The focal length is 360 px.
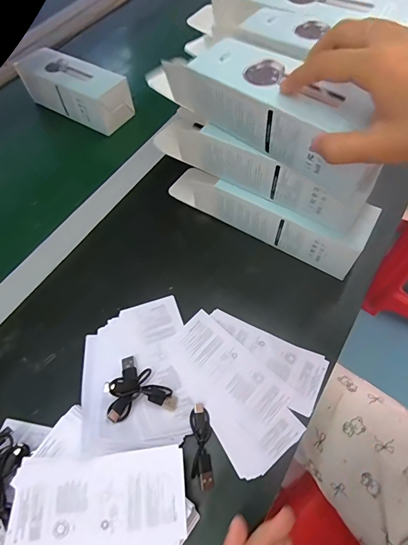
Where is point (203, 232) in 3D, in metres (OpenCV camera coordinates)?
(0.000, -0.048, 0.433)

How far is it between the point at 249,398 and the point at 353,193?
20.2 cm

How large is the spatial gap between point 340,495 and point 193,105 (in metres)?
0.483

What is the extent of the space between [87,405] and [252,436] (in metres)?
0.142

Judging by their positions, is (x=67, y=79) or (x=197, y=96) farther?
(x=67, y=79)

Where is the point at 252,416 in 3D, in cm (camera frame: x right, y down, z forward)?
(4.3, 12.8, 32.3)

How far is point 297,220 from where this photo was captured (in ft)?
1.184

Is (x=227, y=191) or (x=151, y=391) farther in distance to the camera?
(x=227, y=191)

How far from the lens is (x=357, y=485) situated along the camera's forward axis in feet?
1.439

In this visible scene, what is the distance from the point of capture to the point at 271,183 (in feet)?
1.141

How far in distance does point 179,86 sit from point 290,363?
27.4 centimetres

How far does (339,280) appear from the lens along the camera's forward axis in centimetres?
39.4

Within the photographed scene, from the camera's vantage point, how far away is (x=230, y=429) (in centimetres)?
31.7

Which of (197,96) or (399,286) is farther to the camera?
(399,286)

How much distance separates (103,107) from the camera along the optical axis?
498mm

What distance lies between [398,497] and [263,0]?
1.788 ft

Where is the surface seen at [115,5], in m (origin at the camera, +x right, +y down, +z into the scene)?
(-0.184, -0.557, 0.760)

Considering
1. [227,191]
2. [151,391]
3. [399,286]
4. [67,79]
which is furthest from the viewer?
[399,286]

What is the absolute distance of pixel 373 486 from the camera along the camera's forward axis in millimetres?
430

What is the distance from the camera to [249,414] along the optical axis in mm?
324

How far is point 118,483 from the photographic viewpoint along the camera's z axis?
0.260 m

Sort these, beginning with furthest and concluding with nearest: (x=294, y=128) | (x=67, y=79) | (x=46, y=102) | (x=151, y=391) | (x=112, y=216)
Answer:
(x=46, y=102), (x=67, y=79), (x=112, y=216), (x=151, y=391), (x=294, y=128)

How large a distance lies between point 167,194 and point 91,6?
0.556 meters
